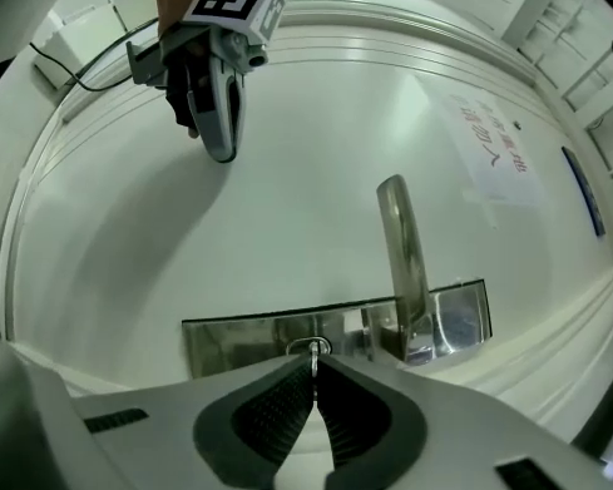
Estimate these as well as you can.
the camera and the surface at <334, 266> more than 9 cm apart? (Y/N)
Y

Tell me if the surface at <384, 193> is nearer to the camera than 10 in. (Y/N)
Y

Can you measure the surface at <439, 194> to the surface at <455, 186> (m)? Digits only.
0.035

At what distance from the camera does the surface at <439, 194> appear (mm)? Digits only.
204

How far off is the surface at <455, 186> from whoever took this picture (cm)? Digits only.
20.7

